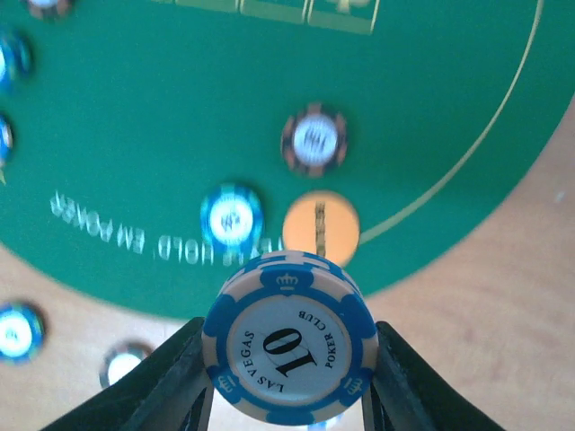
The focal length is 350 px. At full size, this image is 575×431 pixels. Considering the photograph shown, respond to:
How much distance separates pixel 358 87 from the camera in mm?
227

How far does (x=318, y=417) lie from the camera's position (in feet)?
0.27

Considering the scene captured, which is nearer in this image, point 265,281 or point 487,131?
point 265,281

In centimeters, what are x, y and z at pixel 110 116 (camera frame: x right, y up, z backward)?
(-12.0, 6.7, -23.6)

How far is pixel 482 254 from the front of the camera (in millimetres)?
224

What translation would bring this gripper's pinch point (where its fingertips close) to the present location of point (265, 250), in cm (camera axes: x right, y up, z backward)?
(-1.6, 1.0, -13.4)

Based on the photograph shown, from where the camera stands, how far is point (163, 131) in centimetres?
23.4

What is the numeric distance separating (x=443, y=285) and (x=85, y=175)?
0.25 metres

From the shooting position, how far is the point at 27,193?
0.24m

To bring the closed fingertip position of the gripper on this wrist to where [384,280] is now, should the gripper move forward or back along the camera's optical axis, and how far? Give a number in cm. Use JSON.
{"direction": "forward", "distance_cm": 13.1}

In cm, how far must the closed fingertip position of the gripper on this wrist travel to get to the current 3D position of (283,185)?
14.4

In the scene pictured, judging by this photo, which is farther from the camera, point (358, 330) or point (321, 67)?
point (321, 67)

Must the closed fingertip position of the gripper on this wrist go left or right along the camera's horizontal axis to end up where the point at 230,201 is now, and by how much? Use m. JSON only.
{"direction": "left", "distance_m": 0.037}

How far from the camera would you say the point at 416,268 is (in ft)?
0.74

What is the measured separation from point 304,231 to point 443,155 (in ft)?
0.33

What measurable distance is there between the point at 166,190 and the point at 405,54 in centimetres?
17.9

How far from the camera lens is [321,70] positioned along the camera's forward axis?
22.8 cm

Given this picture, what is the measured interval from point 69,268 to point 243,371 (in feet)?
0.69

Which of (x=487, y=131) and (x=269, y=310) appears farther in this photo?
(x=487, y=131)

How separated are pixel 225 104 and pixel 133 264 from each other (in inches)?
4.85

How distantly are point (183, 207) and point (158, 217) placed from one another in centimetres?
1.8

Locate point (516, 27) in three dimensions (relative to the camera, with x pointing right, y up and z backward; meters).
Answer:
(0.145, 0.119, -0.221)

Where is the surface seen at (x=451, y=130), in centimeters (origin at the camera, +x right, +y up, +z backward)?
(10.5, 5.4, -22.4)

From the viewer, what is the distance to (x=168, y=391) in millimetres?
64

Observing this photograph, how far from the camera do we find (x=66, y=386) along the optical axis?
241mm
